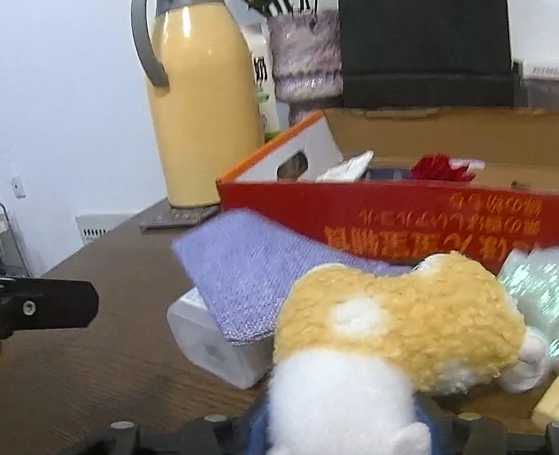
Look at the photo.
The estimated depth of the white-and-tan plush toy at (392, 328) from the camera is 0.129 m.
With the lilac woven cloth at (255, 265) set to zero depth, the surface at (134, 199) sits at 0.902 m.
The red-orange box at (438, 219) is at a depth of 0.265 m.
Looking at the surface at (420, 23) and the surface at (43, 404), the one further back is the surface at (420, 23).
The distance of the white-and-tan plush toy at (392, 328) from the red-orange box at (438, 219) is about 0.156 m.
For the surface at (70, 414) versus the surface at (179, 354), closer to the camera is the surface at (70, 414).
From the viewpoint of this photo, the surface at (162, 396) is 0.218 m away.
